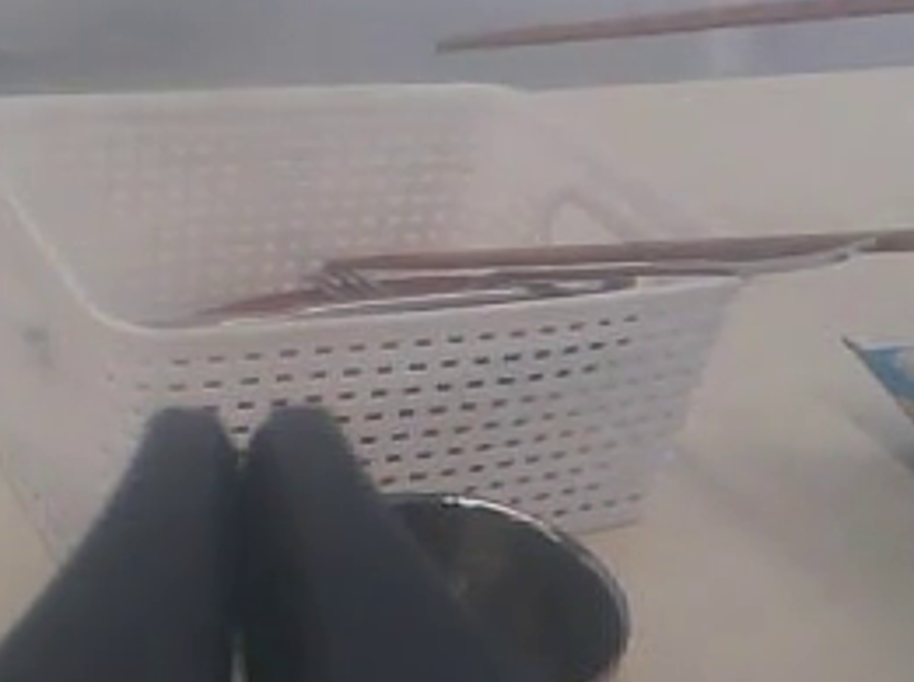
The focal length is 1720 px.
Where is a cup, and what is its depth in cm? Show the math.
Location: (534, 589)
Endpoints: (437, 494), (617, 665)
Apparent size = sqrt((617 - 437)**2 + (665 - 494)**2) = 248 px
Actual size ~ 5.6 cm
Depth = focal length * actual size / apparent size = 1720 * 5.6 / 248 = 38.8 cm
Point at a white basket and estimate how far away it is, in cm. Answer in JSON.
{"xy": [138, 211], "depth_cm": 60.6}
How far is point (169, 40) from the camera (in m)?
1.02
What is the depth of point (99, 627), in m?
0.09
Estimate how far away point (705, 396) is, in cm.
61.3
